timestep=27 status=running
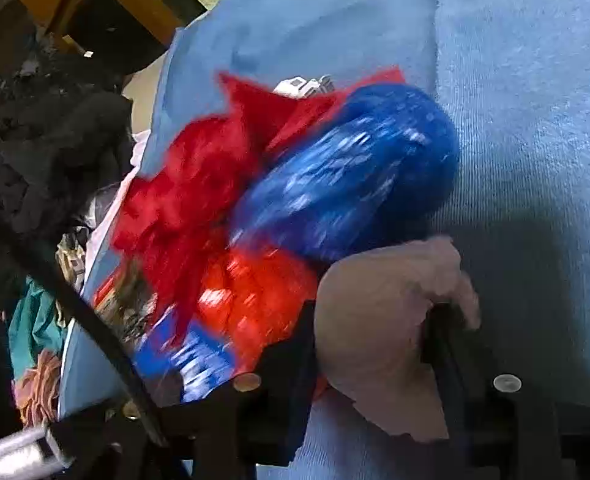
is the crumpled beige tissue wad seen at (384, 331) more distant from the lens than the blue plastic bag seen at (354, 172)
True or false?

False

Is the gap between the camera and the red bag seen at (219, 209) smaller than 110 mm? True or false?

False

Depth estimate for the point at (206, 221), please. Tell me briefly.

Maybe 173 mm.

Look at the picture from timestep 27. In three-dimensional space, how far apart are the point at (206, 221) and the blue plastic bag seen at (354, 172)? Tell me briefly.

Straight line: 75 mm.

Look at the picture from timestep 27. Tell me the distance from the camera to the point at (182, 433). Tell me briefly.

73 mm, roughly.

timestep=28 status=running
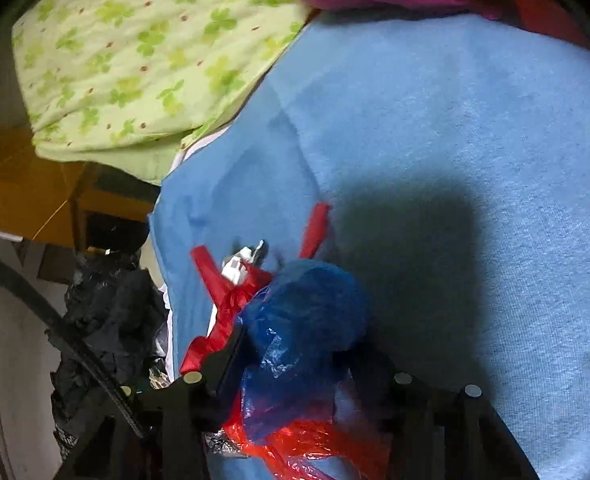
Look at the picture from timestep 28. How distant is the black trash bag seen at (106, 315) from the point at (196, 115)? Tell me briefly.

Roughly 636 mm in a straight line.

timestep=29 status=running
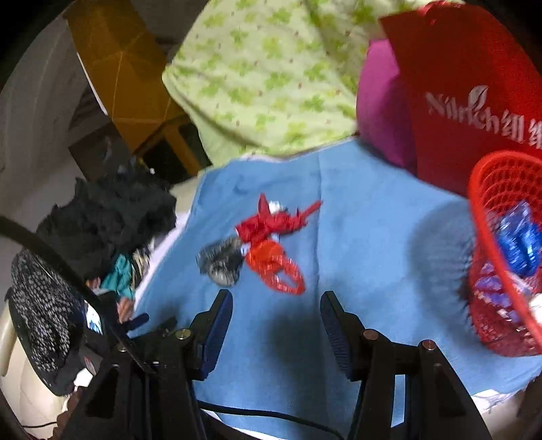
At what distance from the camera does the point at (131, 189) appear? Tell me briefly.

About 780 mm from the camera.

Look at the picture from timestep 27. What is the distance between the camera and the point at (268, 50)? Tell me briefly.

It's about 461 mm away.

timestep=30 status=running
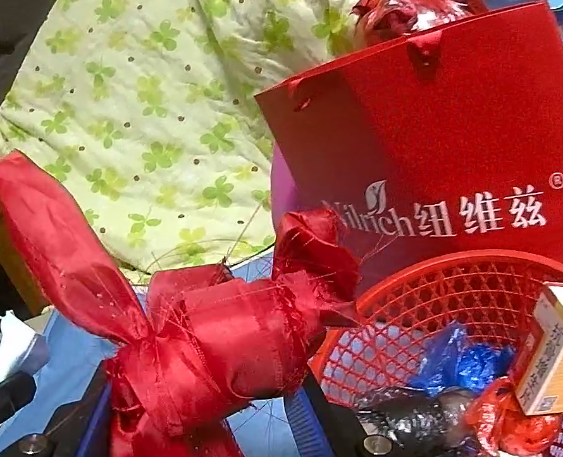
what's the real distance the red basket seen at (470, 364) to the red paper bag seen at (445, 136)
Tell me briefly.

189 mm or so.

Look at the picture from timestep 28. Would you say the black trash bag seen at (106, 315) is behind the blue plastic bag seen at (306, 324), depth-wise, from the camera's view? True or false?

True

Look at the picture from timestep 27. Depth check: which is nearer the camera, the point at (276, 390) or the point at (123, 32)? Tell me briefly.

The point at (276, 390) is nearer the lens.

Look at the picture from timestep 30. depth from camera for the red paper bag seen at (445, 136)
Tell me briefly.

Looks like 289 mm.

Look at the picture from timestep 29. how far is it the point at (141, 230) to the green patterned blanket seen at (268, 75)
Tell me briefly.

The distance is about 915 mm.

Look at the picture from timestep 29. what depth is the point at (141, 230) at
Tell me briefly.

That's 698 mm.

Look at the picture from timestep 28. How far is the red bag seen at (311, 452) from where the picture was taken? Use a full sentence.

The camera is 84 mm from the red bag seen at (311, 452).

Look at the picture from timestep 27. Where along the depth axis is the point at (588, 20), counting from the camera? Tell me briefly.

138 mm from the camera.

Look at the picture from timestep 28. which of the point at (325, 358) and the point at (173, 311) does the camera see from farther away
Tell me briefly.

Probably the point at (173, 311).

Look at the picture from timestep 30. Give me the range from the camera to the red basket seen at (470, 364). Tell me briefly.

About 297 mm from the camera.

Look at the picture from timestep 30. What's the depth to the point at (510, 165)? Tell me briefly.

Around 273 mm.

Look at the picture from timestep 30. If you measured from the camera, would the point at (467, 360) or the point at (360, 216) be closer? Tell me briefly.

Looks like the point at (467, 360).

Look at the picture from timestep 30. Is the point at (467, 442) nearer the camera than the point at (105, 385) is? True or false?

False

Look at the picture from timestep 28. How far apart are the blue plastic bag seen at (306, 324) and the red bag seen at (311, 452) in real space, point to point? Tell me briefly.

67 mm

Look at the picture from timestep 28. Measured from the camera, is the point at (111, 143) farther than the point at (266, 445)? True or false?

True

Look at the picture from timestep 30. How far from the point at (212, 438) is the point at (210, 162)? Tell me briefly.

About 1094 mm, straight-line.

